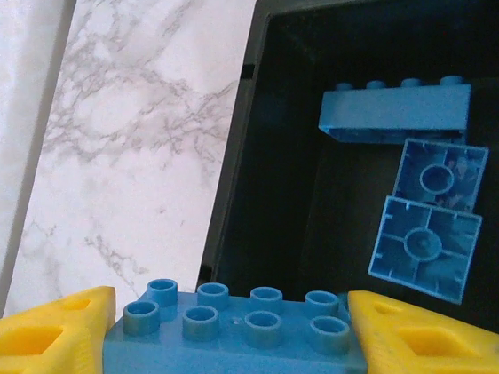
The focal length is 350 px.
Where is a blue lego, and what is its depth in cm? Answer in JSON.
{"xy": [209, 336], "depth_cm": 8.3}
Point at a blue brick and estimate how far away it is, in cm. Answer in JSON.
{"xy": [439, 175], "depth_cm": 15.0}
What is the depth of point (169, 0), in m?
0.327
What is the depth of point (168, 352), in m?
0.079
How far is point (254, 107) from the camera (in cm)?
15.0
